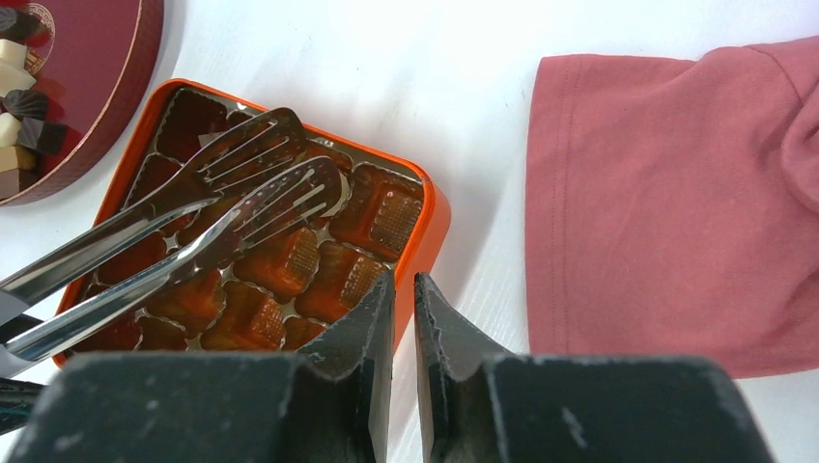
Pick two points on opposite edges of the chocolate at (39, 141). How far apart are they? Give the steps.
Real size ≈ 2.4 cm
Edges: (36, 152), (45, 122)
Apparent size = √((45 − 36)² + (152 − 122)²) = 31 px
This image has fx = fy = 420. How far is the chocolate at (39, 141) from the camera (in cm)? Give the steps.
Depth = focal length × real size ÷ apparent size = 420 × 2.4 ÷ 31 = 32.5 cm
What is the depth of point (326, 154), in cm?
22.6
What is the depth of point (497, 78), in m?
0.257
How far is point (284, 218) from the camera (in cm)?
19.2
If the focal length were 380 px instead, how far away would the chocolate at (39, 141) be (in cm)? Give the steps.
Depth = focal length × real size ÷ apparent size = 380 × 2.4 ÷ 31 = 29.4 cm
